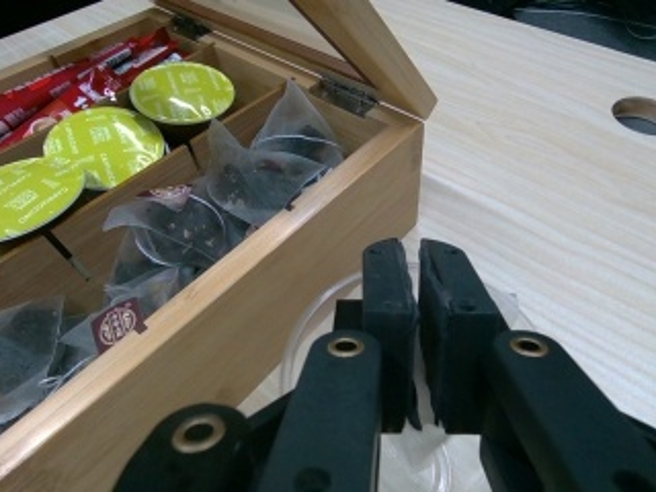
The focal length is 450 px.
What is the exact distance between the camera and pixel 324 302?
0.22 meters

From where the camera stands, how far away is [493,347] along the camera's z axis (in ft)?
0.23

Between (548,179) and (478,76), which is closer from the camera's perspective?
(548,179)

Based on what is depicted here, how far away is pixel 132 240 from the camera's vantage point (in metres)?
0.21

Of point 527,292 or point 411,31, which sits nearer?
point 527,292

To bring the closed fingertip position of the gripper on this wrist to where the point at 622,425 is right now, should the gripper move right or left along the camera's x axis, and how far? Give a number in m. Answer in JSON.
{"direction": "right", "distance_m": 0.017}

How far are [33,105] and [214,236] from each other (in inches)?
5.27

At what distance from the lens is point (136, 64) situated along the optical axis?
0.27m

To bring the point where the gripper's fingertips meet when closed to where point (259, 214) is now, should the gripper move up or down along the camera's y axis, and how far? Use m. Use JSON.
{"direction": "up", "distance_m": 0.022}

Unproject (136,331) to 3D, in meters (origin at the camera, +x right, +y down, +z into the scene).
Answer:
(-0.063, 0.028, 0.153)

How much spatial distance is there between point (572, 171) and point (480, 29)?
0.21 m

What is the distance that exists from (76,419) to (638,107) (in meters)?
0.40

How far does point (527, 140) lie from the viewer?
0.31m

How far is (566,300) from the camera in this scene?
0.23 meters

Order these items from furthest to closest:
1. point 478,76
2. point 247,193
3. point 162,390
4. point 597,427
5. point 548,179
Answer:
point 478,76 > point 548,179 > point 247,193 > point 162,390 > point 597,427

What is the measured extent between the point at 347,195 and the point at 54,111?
167 mm

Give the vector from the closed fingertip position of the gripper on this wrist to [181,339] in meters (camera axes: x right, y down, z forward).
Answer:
(-0.069, 0.023, 0.045)

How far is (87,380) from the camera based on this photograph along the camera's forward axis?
14.3cm

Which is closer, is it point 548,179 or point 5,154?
point 5,154

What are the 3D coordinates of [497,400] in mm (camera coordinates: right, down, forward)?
(28, 26, 71)

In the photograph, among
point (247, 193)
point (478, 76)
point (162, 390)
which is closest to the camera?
point (162, 390)

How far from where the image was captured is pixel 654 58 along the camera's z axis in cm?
148.5

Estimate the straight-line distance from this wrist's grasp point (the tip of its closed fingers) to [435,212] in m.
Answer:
0.17

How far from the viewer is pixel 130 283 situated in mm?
201

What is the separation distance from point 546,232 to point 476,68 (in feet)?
0.62

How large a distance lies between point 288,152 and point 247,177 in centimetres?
2.6

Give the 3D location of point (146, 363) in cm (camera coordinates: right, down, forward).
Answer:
(-5.8, 3.8, 14.8)
